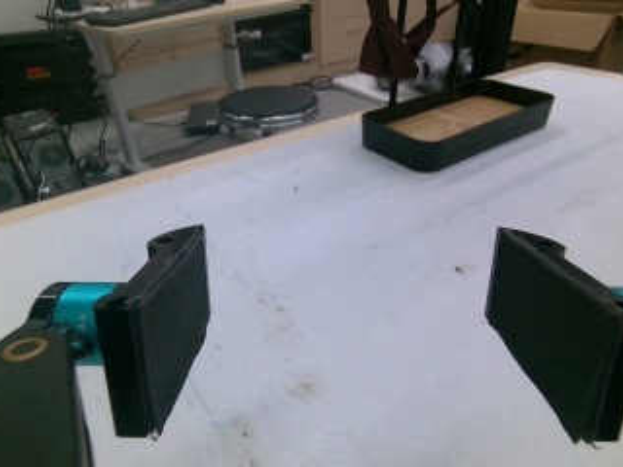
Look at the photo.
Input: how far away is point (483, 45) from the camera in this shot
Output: 1.34 metres.
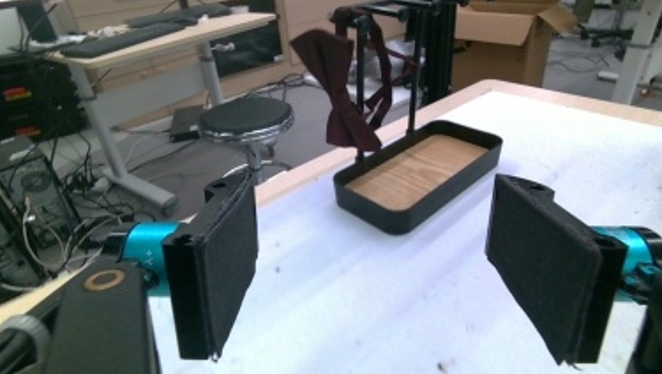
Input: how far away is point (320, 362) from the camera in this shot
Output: 0.26 metres.
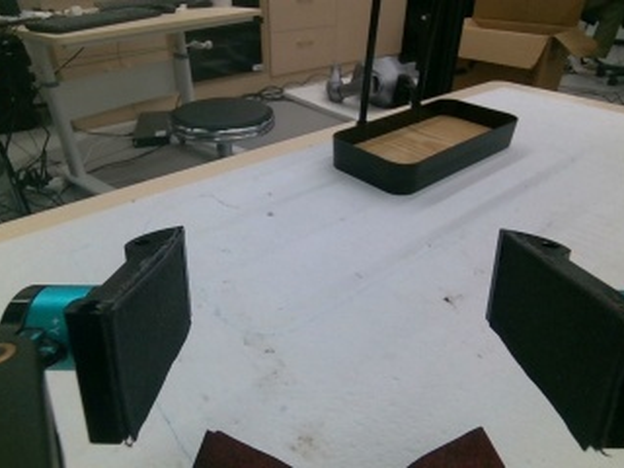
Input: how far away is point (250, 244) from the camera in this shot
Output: 0.31 metres.
